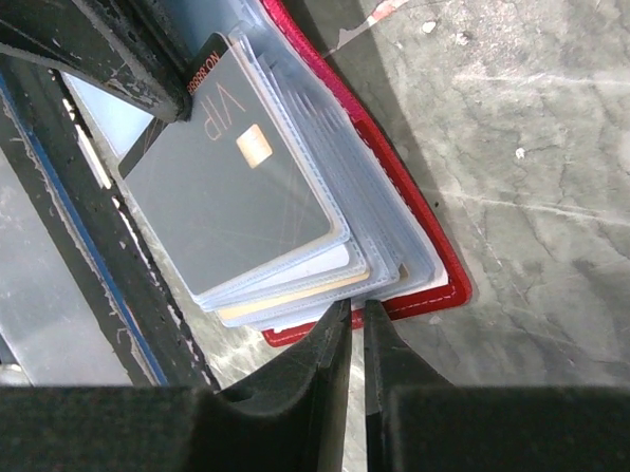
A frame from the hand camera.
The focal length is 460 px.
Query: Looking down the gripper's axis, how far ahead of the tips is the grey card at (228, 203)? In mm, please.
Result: Approximately 15 mm.
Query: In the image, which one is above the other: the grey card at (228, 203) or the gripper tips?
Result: The grey card at (228, 203) appears above the gripper tips in the image.
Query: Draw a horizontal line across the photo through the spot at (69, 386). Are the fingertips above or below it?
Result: In the photo, the fingertips are above the spot at (69, 386).
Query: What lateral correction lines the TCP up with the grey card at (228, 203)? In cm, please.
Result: Probably 3.7 cm left.
